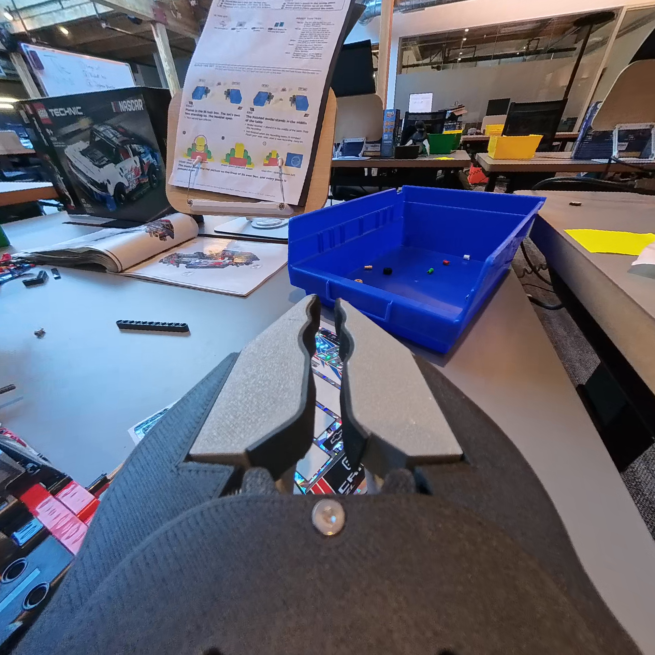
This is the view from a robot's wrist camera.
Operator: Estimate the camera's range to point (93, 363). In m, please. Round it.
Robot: 0.27 m
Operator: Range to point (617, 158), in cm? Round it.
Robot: 123 cm
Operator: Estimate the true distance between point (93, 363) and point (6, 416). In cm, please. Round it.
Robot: 7 cm
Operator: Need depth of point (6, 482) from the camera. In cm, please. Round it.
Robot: 12 cm
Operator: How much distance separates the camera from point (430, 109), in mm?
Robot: 3231 mm
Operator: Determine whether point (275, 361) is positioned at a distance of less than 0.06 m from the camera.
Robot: no
